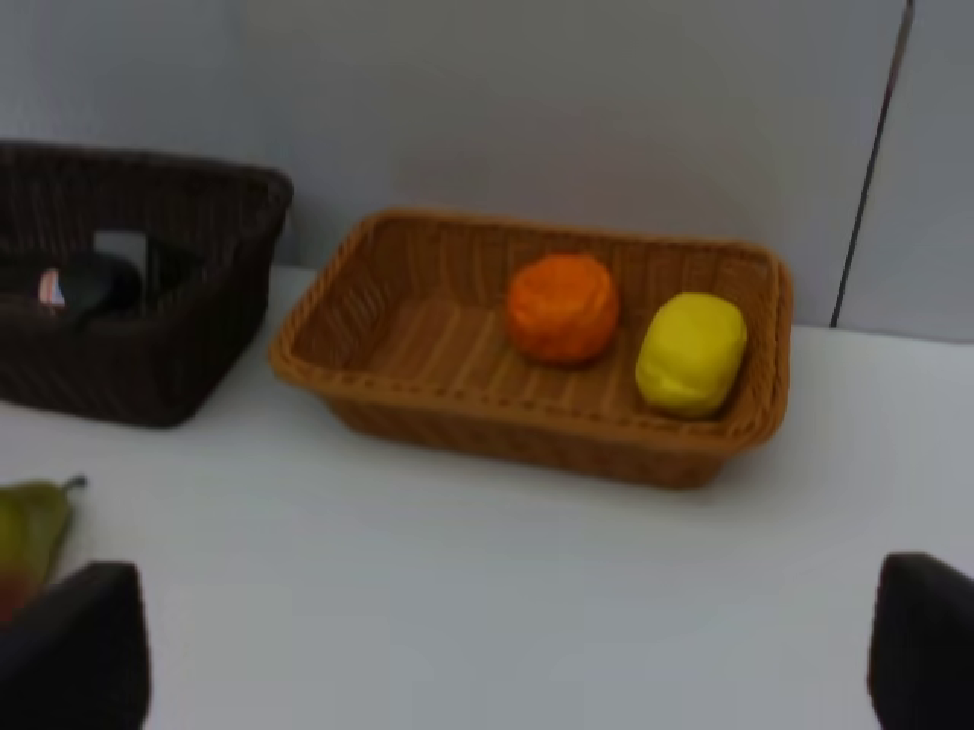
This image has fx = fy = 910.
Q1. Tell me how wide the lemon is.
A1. 0.057 meters

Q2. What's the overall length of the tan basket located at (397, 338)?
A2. 0.296 meters

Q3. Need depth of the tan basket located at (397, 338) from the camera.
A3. 0.642 meters

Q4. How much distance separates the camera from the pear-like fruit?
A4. 0.502 meters

